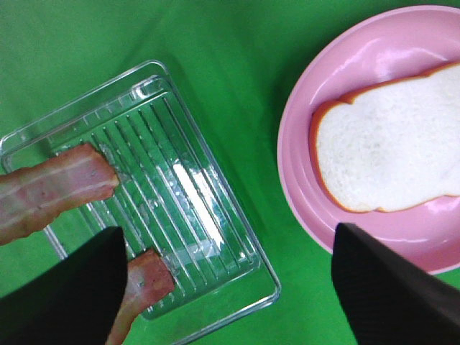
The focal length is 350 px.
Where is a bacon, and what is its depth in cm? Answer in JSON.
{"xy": [77, 177], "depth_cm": 29.7}
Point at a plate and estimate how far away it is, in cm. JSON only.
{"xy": [406, 41], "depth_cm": 27.7}
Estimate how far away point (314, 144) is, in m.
0.280
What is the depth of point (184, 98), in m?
0.294
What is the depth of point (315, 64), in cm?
25.9
